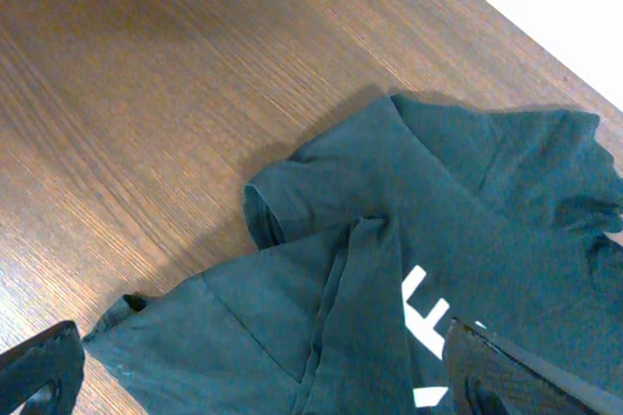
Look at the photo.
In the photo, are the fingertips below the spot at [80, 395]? No.
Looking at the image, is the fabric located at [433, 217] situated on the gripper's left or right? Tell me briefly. Looks like right.
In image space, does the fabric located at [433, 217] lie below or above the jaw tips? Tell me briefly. The fabric located at [433, 217] appears above the jaw tips in the photo.
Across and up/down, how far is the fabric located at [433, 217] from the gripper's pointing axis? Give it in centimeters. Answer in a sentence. You'd move 14.7 cm right and 7.9 cm down.
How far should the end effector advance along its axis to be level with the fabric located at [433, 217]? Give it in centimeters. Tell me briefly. Roughly 21.9 cm.
